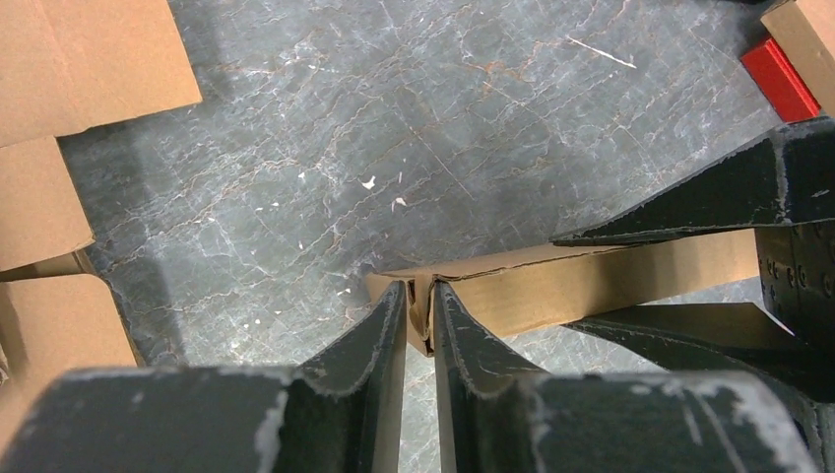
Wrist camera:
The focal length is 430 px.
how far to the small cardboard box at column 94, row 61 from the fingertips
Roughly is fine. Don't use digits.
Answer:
two hundred ten millimetres
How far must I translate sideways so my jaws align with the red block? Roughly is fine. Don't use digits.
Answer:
right: three hundred eleven millimetres
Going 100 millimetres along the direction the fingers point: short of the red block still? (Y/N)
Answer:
Y
